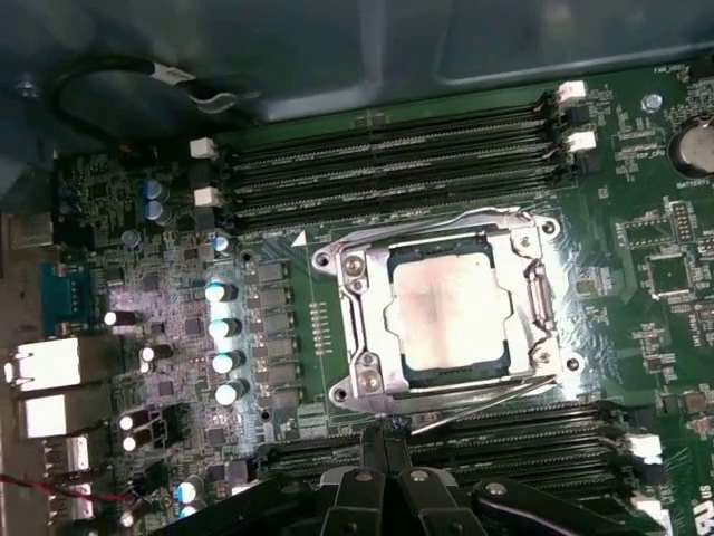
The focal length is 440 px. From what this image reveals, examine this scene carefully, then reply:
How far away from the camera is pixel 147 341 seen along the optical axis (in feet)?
0.62

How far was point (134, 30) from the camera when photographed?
0.13 meters

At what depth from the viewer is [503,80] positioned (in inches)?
7.25

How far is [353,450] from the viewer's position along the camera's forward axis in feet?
0.58

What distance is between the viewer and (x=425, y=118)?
18.6 centimetres

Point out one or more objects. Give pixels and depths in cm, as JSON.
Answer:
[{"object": "green motherboard", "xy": [658, 336], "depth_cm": 17.7}, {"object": "metal-framed socket", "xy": [363, 385], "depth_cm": 17.8}, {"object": "cpu", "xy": [452, 312], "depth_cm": 17.4}]

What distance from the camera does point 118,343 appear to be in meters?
0.19

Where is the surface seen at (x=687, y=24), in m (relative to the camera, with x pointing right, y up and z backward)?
(0.124, 0.093, -0.163)

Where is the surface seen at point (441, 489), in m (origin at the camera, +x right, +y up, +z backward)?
(0.020, -0.051, -0.104)

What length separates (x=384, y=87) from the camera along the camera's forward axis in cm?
18.1

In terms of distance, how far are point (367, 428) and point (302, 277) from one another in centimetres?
6.7

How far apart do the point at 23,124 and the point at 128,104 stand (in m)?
0.03

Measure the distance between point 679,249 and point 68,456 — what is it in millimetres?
258

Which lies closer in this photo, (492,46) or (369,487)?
(369,487)

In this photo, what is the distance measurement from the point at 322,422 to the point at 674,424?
14.0 centimetres

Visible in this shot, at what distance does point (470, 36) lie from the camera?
0.15 meters

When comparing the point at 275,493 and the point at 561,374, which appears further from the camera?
the point at 561,374

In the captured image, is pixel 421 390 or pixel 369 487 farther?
pixel 421 390
